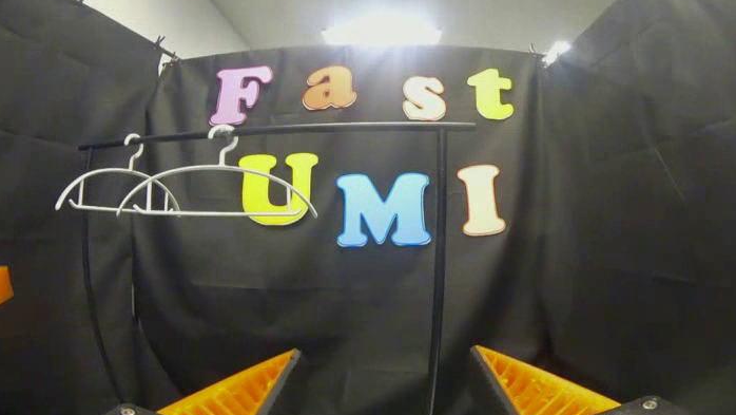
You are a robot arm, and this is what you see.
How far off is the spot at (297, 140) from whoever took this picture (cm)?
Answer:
123.3 cm
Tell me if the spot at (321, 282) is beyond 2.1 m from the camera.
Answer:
no
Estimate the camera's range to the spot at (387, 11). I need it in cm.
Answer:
245.2 cm
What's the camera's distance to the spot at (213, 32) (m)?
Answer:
2.295 m
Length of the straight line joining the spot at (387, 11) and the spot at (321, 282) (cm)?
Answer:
259.5 cm
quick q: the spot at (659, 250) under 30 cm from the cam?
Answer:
no
